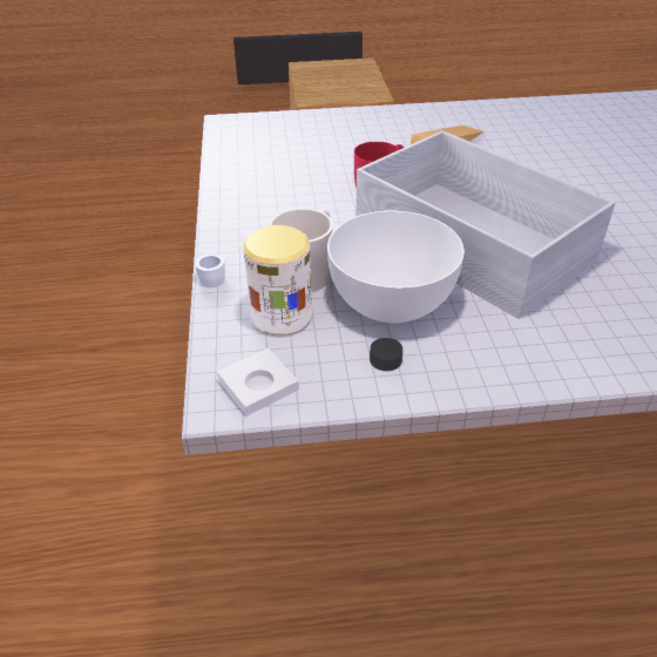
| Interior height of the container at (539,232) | 9cm |
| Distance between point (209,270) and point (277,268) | 15cm |
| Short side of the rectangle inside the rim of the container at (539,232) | 17cm |
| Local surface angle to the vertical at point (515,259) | 0° |
